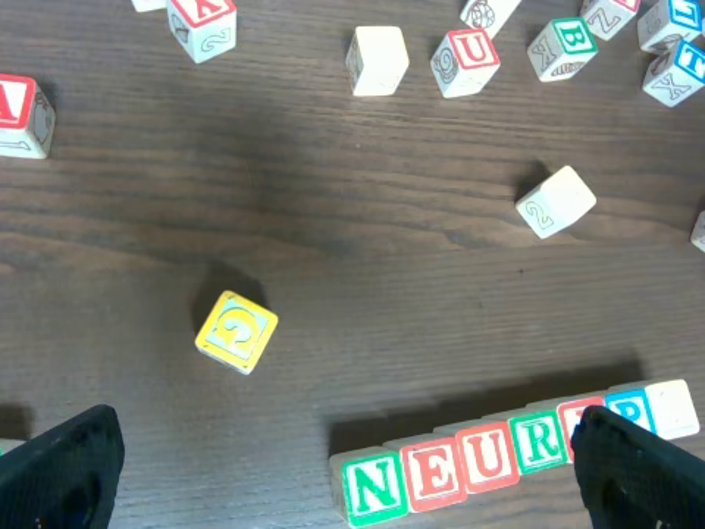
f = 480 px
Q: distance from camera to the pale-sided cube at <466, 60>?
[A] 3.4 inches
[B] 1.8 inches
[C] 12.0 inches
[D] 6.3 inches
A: [C]
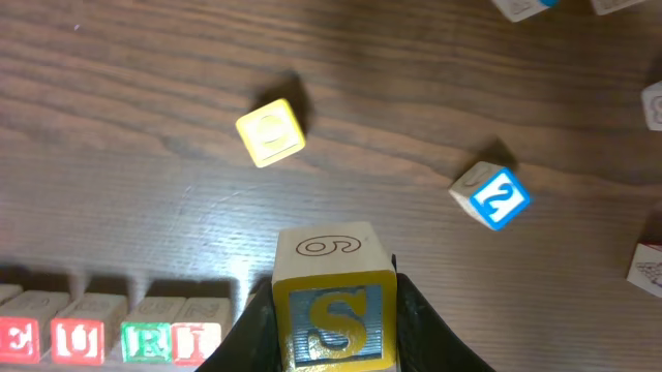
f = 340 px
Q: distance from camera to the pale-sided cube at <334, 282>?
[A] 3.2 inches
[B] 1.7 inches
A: [A]
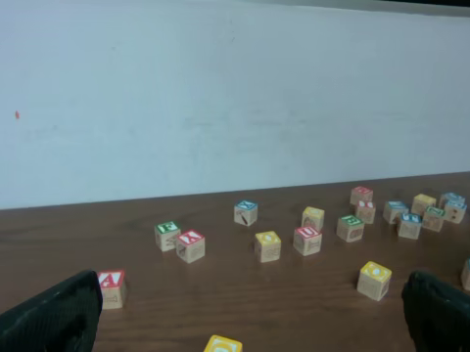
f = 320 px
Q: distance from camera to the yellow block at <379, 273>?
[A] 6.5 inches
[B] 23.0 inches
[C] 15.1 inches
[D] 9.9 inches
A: [C]
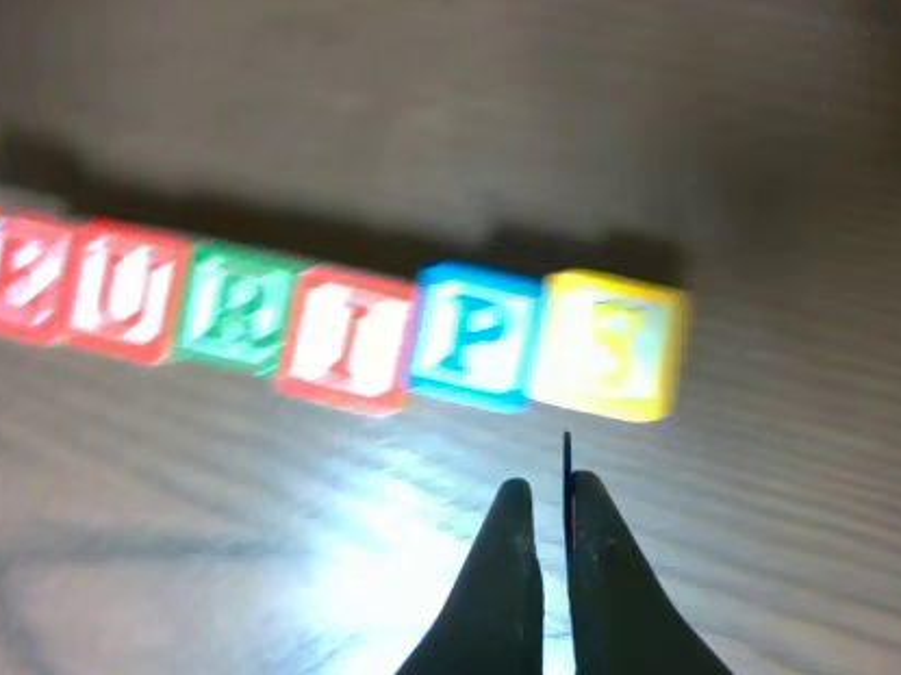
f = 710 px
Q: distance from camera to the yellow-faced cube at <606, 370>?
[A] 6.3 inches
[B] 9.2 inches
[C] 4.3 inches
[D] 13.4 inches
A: [A]
